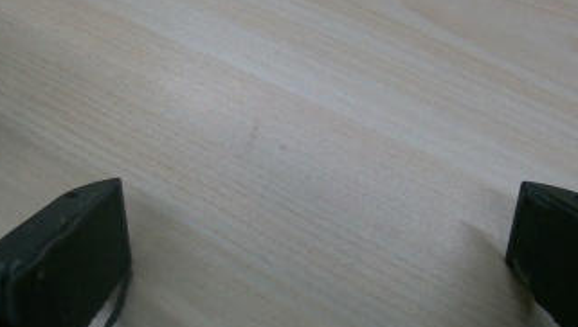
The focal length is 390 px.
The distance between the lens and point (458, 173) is 4in.
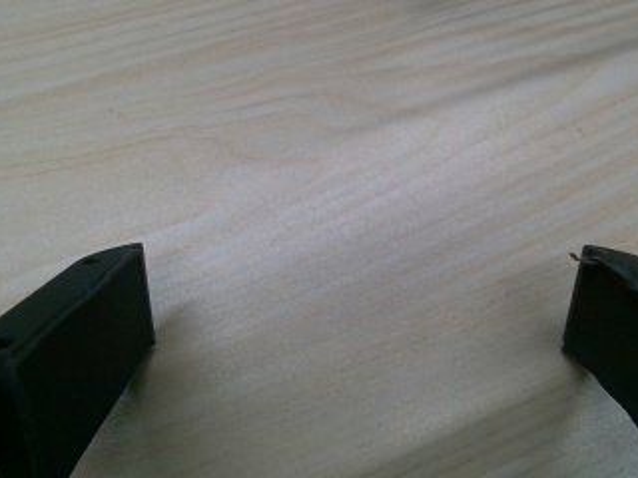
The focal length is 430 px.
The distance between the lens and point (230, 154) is 5in.
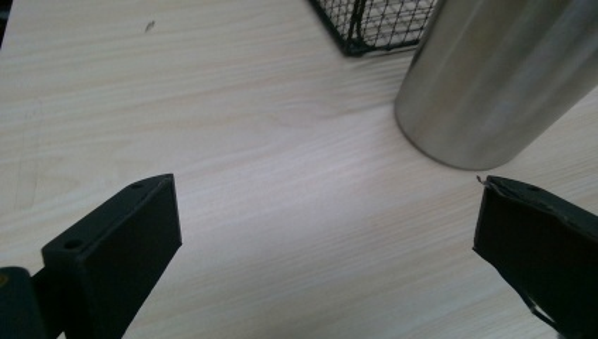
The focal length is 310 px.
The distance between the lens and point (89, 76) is 9in.
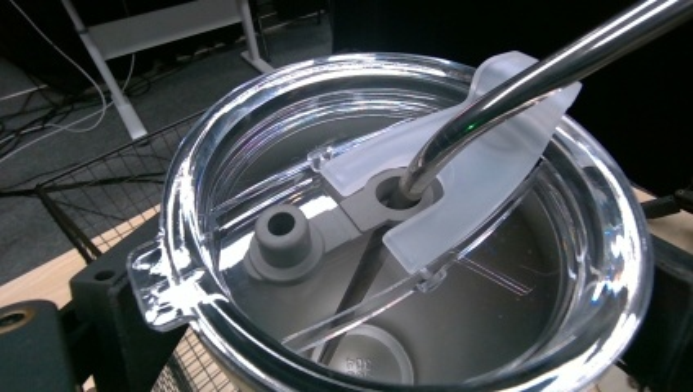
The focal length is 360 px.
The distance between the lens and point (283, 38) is 91in.
